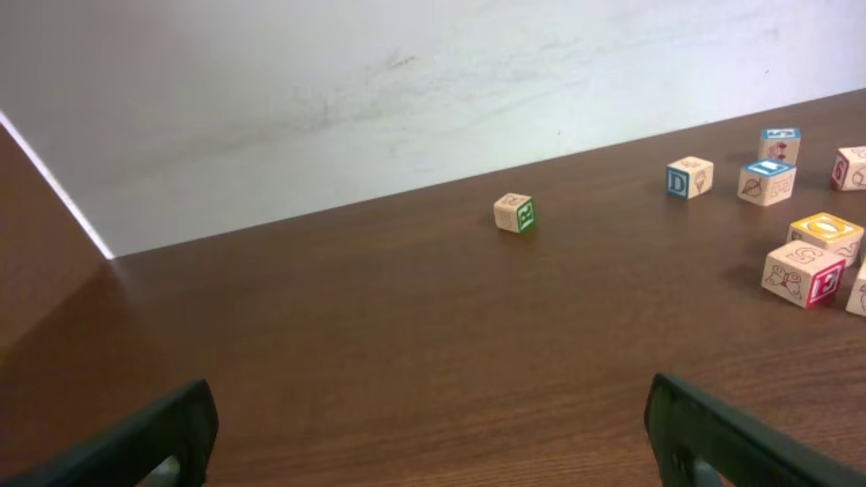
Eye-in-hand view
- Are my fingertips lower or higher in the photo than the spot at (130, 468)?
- Higher
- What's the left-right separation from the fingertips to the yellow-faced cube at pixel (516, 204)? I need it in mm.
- Right by 84 mm
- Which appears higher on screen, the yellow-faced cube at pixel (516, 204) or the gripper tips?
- The yellow-faced cube at pixel (516, 204)
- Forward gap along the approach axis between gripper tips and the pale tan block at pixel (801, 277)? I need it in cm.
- 17.9 cm
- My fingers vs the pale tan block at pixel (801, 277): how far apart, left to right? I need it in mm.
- Right by 244 mm
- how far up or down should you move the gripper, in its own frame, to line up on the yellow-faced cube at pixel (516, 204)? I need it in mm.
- Down by 92 mm
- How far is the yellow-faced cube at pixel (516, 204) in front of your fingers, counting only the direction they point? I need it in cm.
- 35.7 cm
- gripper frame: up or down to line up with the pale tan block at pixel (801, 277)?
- Down
